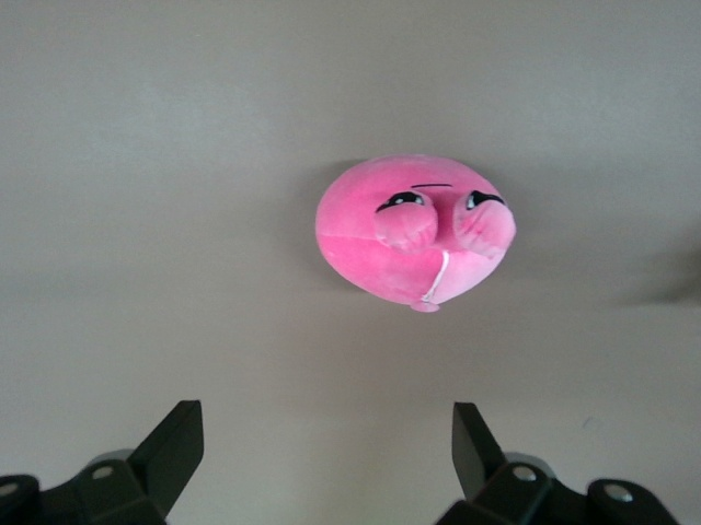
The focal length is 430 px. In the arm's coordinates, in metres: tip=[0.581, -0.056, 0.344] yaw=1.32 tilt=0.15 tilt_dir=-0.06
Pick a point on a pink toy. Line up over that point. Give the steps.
Pink toy: pixel (414, 229)
Where the gripper would land: (335, 267)
Gap right in the picture ≈ 0.058 m
Gap up in the picture ≈ 0.054 m
Picture right, in the arm's axes = (cos(yaw), sin(yaw)) = (cos(1.32), sin(1.32)) = (0.248, 0.969)
Picture up, in the arm's axes = (-sin(yaw), cos(yaw)) = (-0.969, 0.248)
Move = gap right · picture right + gap up · picture up = 0.058 · (0.248, 0.969) + 0.054 · (-0.969, 0.248) = (-0.038, 0.070) m
Goal = tip + move = (0.581, -0.056) + (-0.038, 0.070) = (0.543, 0.014) m
Length of the move = √((-0.038)² + 0.070²) = 0.080 m
Lined up before the move (within 0.02 m)? 0.080 ≥ 0.02, so no
